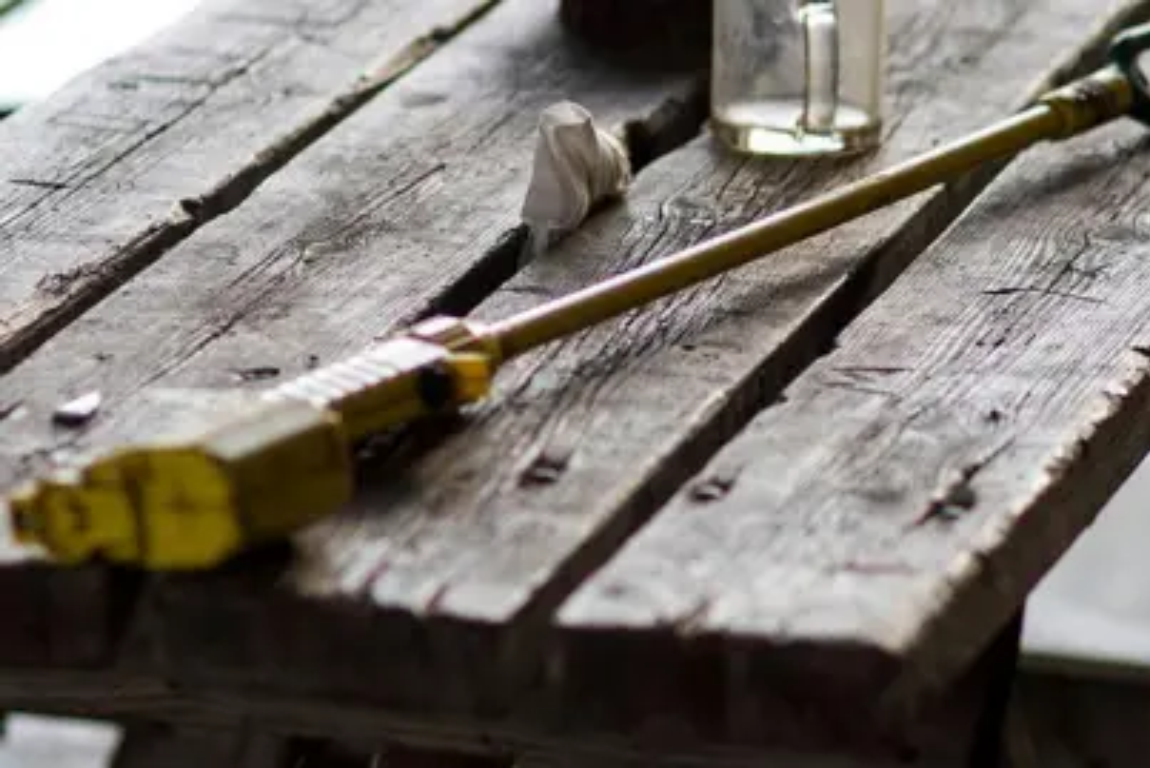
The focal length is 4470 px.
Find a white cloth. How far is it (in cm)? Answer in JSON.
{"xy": [572, 172], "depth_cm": 216.5}
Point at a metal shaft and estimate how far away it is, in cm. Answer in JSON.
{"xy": [771, 232], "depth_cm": 208.2}
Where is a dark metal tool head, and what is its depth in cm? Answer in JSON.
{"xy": [1142, 87], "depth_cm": 231.8}
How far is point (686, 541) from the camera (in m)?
1.801
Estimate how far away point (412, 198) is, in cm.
221.3
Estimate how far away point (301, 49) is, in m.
2.470
